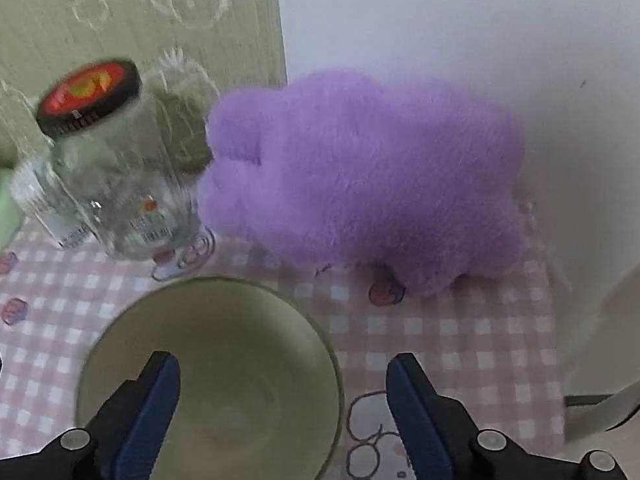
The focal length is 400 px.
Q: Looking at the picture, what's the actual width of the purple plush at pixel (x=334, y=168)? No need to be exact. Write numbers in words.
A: One hundred fifteen millimetres
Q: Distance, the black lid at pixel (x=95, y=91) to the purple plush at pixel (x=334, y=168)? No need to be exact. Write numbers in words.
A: One hundred fifty millimetres
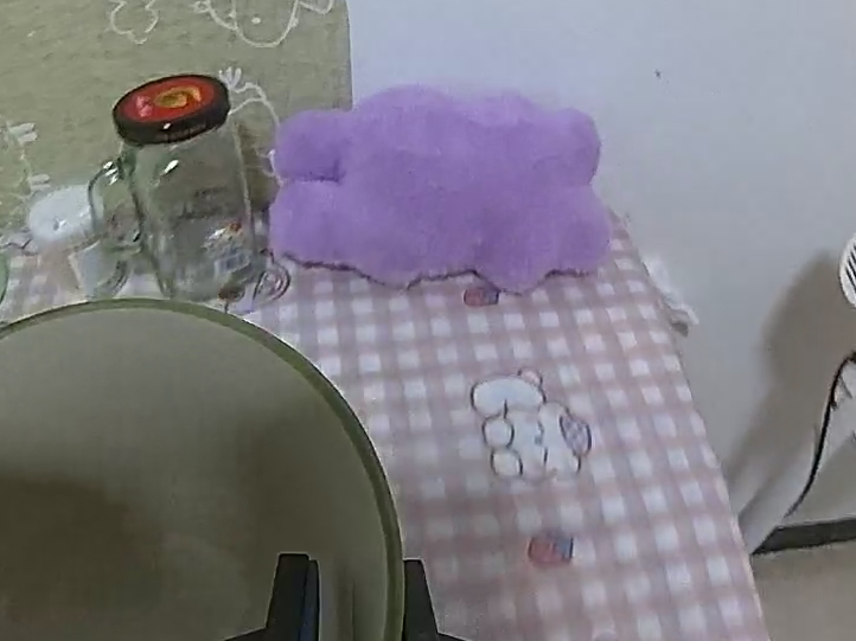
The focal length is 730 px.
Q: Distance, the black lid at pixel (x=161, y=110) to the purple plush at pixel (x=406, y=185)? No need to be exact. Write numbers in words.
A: One hundred fifty-nine millimetres
